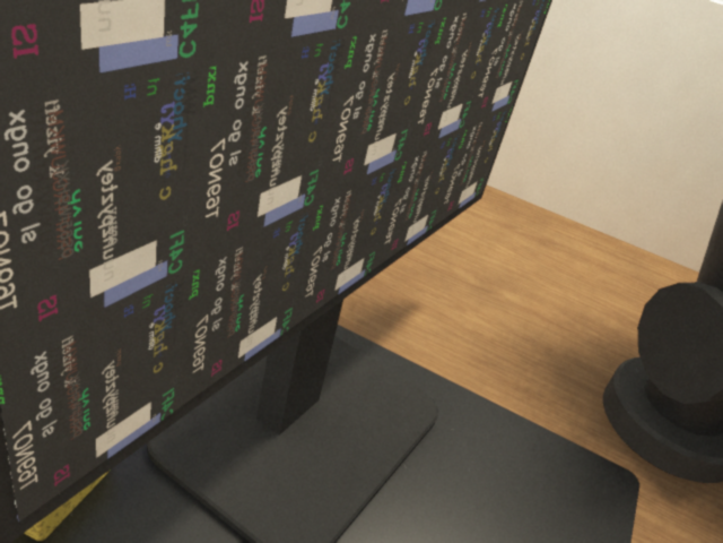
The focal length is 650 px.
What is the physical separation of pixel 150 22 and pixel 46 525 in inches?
14.08

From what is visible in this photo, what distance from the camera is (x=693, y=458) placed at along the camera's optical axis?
1.934 feet

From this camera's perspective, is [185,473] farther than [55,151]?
Yes

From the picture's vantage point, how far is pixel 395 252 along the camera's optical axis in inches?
21.04

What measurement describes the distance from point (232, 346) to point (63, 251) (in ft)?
0.502

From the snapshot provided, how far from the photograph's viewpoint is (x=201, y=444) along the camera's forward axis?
517 mm

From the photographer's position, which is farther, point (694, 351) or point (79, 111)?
point (694, 351)

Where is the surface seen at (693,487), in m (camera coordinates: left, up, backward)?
(-0.306, -0.199, -0.604)

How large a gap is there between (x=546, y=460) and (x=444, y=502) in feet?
0.385

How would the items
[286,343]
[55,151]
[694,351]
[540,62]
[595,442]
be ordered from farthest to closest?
[540,62], [595,442], [694,351], [286,343], [55,151]

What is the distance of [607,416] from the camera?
2.135 ft

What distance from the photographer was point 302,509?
1.602 ft

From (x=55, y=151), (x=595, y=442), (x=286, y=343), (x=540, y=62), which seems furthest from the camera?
(x=540, y=62)

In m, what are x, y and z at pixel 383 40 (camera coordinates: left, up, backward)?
(-0.012, 0.126, -0.356)

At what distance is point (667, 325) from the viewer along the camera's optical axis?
59.2cm

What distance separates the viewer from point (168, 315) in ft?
1.020

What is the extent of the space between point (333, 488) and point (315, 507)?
0.023 meters

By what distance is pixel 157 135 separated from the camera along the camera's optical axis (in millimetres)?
249

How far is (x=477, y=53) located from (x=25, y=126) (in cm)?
35.2

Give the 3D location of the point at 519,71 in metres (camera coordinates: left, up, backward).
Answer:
(-0.139, 0.176, -0.577)

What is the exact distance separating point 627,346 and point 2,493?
0.671 m

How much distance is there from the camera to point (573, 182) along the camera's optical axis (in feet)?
3.203

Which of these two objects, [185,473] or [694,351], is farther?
[694,351]
